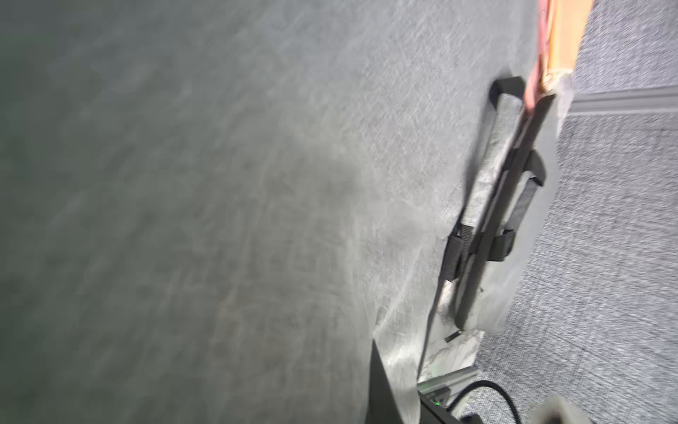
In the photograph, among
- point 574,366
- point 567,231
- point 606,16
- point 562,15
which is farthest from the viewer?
point 567,231

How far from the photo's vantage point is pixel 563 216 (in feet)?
2.02

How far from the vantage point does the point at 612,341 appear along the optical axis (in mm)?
500

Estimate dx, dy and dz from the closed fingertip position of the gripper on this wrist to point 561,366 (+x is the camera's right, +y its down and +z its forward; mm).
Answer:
(494, 273, 441)

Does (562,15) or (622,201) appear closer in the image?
(562,15)

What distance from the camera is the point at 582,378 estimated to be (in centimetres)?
51.1

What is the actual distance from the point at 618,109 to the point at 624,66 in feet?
0.38

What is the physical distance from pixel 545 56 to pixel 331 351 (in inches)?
20.38

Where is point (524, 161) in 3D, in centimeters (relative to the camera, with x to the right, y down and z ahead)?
(27.3, -7.5, 35.8)

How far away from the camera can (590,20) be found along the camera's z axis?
471 millimetres

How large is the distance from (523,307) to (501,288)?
0.26 meters

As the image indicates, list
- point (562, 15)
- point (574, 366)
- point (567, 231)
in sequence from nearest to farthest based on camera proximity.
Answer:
1. point (562, 15)
2. point (574, 366)
3. point (567, 231)

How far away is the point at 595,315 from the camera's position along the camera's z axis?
0.53 meters

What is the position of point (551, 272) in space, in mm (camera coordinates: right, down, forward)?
(524, 139, 598)

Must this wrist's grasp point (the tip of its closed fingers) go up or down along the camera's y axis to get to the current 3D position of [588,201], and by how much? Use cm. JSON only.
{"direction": "up", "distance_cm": 8.1}

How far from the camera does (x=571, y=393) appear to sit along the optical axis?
0.52 m

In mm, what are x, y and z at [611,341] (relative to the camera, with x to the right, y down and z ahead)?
(569, 253, 501)

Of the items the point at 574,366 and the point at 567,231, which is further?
the point at 567,231

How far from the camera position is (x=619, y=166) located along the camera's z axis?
0.58 metres

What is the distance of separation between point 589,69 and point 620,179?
0.841ft

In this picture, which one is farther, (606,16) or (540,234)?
(540,234)

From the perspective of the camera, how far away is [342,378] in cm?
7.4

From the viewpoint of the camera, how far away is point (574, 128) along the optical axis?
0.65 metres

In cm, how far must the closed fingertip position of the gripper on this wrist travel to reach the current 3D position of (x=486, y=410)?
73.9

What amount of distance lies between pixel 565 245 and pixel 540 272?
3.37 inches

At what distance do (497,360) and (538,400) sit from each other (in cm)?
9.7
